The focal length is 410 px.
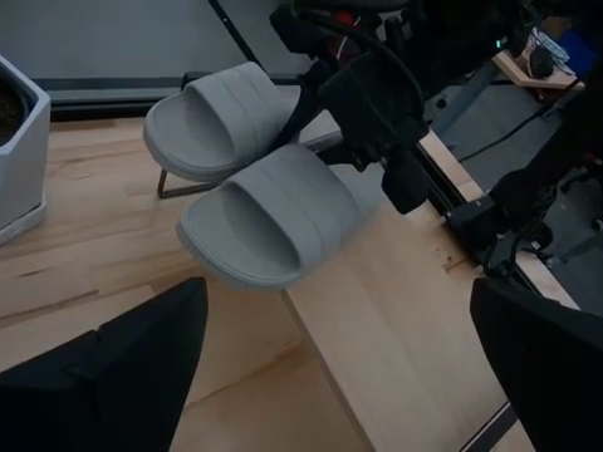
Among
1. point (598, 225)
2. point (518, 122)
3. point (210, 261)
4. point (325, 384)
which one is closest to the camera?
point (210, 261)

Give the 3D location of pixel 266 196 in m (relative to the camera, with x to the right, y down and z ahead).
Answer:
(-0.027, -0.023, 0.325)

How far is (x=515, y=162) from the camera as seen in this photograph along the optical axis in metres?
3.042

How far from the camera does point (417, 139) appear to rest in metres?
0.304

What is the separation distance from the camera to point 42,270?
411 millimetres

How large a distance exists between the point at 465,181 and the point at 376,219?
508mm

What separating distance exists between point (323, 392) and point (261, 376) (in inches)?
3.03

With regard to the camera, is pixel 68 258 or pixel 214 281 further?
pixel 214 281

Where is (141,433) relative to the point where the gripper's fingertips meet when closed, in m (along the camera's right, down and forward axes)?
(-0.040, 0.018, -0.036)

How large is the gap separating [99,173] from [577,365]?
535 millimetres

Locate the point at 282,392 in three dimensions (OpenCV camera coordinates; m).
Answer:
(-0.021, 0.184, 0.446)

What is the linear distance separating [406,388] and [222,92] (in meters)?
0.305

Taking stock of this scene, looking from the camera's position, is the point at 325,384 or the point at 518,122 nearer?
the point at 325,384

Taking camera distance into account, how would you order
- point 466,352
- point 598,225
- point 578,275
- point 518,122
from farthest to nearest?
point 518,122 → point 598,225 → point 578,275 → point 466,352

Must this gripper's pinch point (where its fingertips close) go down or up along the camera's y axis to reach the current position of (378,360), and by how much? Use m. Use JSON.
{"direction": "down", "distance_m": 0.095}

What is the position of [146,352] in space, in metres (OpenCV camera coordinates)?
(-0.028, 0.023, 0.074)

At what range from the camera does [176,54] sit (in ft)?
7.035

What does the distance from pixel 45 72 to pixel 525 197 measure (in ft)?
6.161

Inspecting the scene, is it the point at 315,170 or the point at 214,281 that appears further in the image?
the point at 214,281

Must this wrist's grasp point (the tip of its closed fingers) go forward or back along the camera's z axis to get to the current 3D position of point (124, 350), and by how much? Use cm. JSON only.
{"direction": "back", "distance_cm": 4.2}

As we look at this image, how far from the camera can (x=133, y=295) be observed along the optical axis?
0.437 m

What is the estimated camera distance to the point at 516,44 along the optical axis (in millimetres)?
290

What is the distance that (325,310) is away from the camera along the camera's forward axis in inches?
13.85

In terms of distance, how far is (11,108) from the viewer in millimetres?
352

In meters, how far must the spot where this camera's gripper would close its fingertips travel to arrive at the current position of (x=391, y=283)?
0.311

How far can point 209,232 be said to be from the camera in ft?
1.035

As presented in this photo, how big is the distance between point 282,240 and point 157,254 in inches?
8.44
